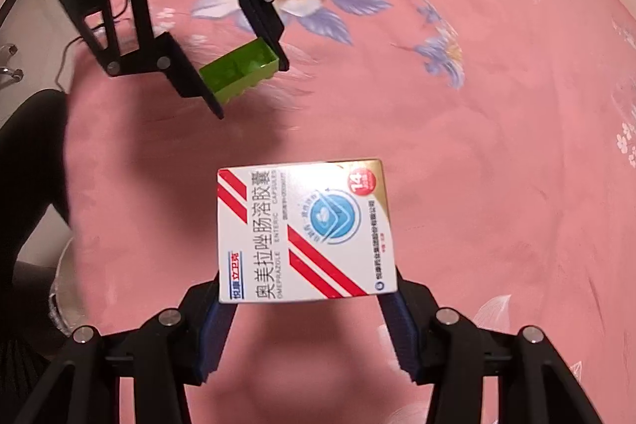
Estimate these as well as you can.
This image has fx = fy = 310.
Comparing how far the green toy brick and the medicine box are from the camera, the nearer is the medicine box.
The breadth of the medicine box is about 5.3 cm.
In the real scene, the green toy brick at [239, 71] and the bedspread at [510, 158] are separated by 25.8 cm, point to point.
